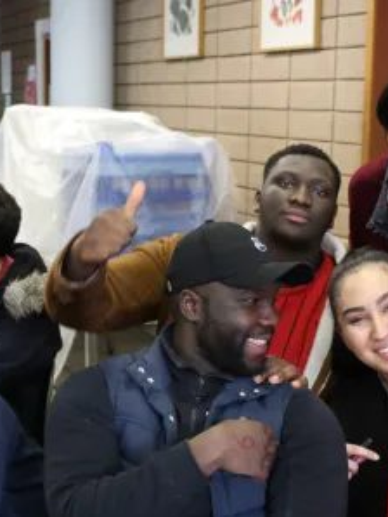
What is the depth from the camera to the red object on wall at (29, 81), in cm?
739.8
